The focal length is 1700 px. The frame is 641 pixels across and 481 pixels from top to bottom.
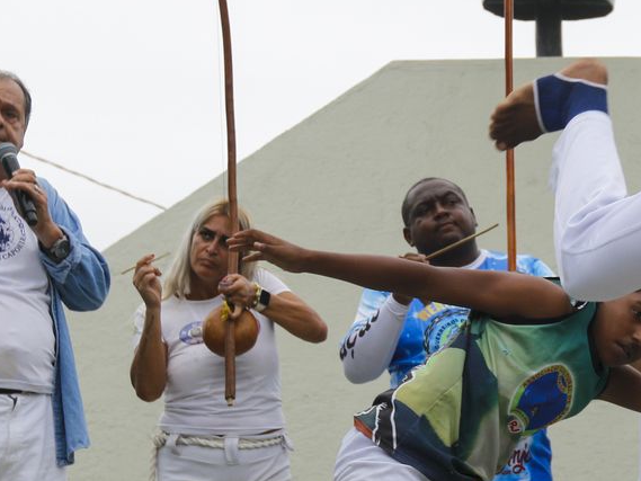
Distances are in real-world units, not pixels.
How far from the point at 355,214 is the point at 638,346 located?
3.29 m

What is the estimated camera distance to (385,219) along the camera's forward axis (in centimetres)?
672

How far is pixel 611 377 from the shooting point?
3749 millimetres

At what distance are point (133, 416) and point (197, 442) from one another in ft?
5.81

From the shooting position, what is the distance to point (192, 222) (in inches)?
198

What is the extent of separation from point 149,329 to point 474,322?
132 cm

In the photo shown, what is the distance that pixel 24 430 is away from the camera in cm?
428

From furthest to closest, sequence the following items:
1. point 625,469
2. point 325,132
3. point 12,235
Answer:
point 325,132 > point 625,469 > point 12,235

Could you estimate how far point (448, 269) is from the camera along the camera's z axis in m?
3.50

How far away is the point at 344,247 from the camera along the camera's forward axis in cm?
668

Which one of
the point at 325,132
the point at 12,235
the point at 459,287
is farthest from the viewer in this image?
the point at 325,132

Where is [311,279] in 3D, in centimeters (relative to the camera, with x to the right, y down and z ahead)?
(-3, 15, 671)

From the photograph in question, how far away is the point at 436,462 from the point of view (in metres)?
3.56

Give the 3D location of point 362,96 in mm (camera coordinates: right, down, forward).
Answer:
(176, -610, 7238)

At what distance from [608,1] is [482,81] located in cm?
98

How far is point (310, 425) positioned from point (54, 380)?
1995 millimetres

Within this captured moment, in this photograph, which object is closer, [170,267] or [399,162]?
[170,267]

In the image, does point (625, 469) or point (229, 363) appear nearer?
point (229, 363)

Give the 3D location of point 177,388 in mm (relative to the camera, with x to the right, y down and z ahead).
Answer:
(-392, 409, 4823)

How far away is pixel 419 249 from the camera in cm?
447

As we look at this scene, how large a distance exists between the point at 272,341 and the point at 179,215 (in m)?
2.14

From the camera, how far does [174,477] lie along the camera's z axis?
4729mm

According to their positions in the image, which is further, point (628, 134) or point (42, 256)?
point (628, 134)
